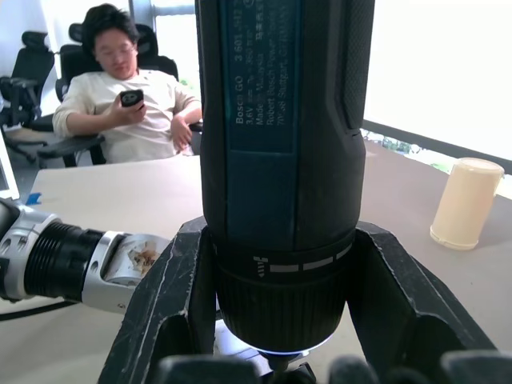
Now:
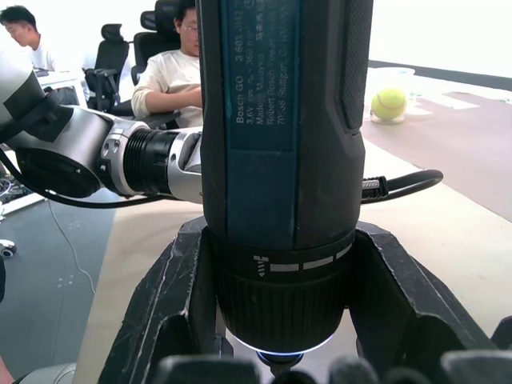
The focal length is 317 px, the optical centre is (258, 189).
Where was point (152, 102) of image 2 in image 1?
[75, 123]
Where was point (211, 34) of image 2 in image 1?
on the gripper
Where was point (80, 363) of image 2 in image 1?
out of view
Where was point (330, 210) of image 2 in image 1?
on the gripper
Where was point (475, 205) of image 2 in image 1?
hidden
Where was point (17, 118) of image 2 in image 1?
out of view
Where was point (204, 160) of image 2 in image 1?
on the gripper
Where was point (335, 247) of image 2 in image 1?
on the gripper
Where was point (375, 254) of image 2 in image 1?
on the gripper
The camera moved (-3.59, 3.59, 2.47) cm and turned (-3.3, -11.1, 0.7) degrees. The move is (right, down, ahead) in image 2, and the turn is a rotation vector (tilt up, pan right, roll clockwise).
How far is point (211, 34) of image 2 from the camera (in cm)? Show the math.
In image 1: it moves with the camera, so can't triangulate
Depth by eye ≈ 6.1 cm
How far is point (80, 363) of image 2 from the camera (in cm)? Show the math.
In image 1: out of view, so can't triangulate
Depth by eye ≈ 19.7 cm
